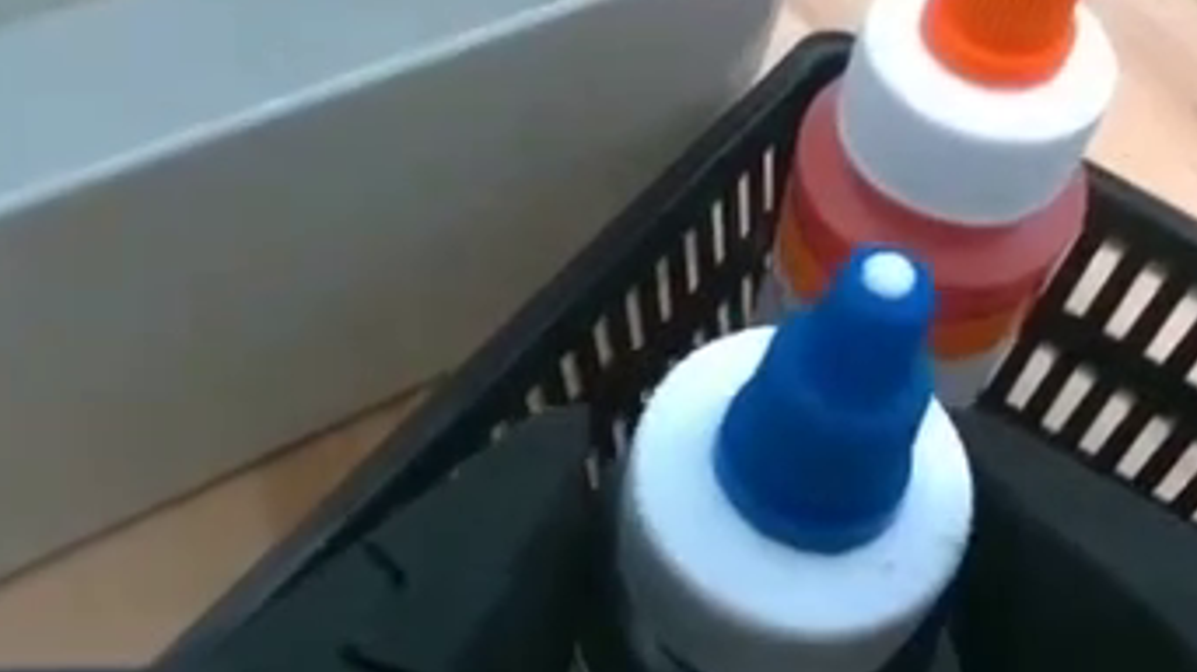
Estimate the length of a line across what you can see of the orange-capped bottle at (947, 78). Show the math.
Physical size ≈ 2.4 cm
Endpoints: (863, 36), (1082, 145)
Apparent size = sqrt((1082 - 863)^2 + (145 - 36)^2) = 245 px
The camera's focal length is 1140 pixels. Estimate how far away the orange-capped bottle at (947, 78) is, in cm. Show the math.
Distance from the camera = focal length * physical size / apparent size = 1140 * 2.4 / 245 = 11.2 cm
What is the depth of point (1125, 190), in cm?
16.3
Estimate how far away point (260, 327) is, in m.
0.160
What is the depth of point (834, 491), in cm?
7.5
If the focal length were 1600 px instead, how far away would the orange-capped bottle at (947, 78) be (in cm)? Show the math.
Distance from the camera = focal length * physical size / apparent size = 1600 * 2.4 / 245 = 15.7 cm
